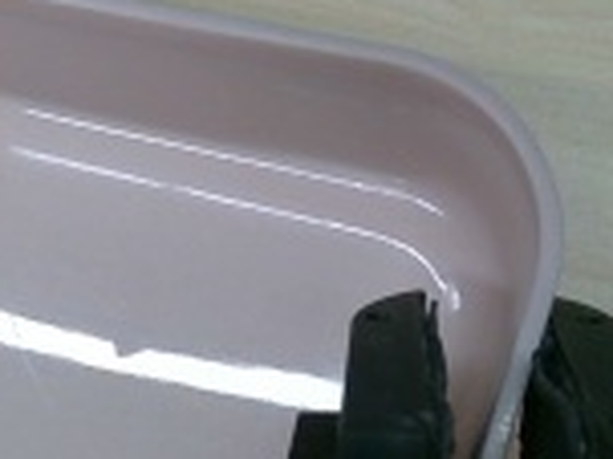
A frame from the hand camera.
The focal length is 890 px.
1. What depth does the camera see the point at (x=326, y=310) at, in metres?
0.172
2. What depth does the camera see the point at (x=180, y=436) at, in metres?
0.172
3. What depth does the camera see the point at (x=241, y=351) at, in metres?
0.173
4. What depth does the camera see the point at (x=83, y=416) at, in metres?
0.178
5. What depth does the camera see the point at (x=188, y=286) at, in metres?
0.180
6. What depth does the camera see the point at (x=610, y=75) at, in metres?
0.198
